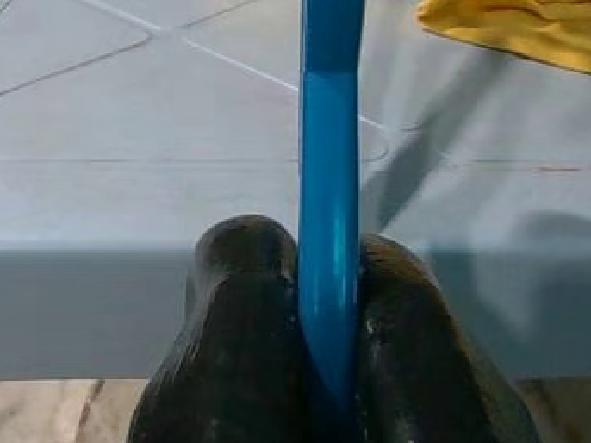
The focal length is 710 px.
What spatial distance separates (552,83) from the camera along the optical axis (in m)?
0.231

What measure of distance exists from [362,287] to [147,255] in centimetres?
8.2

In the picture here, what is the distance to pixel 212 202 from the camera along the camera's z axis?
168 millimetres

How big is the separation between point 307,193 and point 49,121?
152 mm

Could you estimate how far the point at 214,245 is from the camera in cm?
8.9

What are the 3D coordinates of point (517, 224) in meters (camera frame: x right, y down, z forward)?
(0.051, 0.001, 0.163)

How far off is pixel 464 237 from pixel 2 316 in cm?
10.4

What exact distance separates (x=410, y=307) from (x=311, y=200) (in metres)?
0.016

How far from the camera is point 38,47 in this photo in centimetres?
25.9

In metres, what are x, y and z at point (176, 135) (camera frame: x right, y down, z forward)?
(-0.034, -0.025, 0.200)

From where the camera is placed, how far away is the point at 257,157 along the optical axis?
7.41 inches

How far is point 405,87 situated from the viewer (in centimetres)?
22.9

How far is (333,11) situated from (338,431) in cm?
4.4

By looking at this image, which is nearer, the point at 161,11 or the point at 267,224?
the point at 267,224

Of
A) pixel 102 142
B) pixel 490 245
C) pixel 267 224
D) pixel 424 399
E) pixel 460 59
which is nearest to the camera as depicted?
pixel 424 399

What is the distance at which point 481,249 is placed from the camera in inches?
6.04

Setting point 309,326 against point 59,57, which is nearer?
point 309,326

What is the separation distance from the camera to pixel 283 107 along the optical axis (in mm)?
215

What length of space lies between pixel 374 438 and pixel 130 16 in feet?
0.846

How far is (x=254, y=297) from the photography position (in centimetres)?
7.2

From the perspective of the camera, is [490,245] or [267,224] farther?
[490,245]

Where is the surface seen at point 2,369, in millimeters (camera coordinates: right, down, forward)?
(-69, 35, 160)

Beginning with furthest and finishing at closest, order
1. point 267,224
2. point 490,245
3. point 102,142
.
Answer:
point 102,142 > point 490,245 > point 267,224
